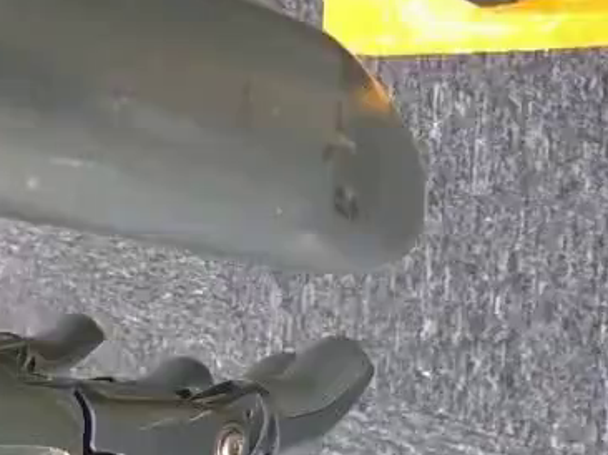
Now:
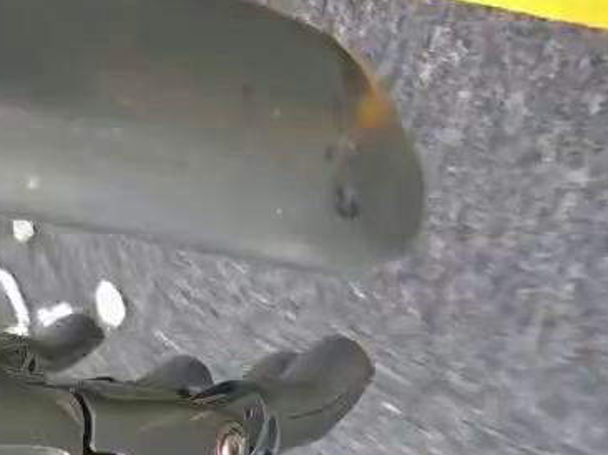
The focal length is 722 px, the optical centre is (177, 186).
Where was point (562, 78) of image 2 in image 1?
[576, 103]
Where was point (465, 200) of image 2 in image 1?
[512, 247]
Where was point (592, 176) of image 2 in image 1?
out of view
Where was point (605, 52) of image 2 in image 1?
out of view
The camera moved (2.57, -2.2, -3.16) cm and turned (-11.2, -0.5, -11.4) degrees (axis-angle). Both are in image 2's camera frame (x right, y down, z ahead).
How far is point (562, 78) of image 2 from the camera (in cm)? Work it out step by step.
Match in image 1: (576, 103)
Lens distortion: small
Without the rotation = (576, 103) rotated by (11.2, 0.5, 11.4) degrees = (620, 41)
Shift in x = 620 - 562 = 58 px
Pixels from centre = 620 - 177 = 443 px
Depth = (focal length × move right - pixels from centre × move ahead) / shift = (722 × 2.57 - 443 × (-3.16)) / 58 = (1855.54 - (-1399.88)) / 58 = 3255.42 / 58 = 56.1 cm
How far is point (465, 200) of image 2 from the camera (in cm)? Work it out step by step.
Match in image 1: (512, 247)
Lens distortion: small
Without the rotation = (512, 247) rotated by (11.2, 0.5, 11.4) degrees = (513, 172)
Shift in x = 513 - 465 = 48 px
Pixels from centre = 513 - 177 = 336 px
Depth = (focal length × move right - pixels from centre × move ahead) / shift = (722 × 2.57 - 336 × (-3.16)) / 48 = (1855.54 - (-1061.76)) / 48 = 2917.3 / 48 = 60.8 cm
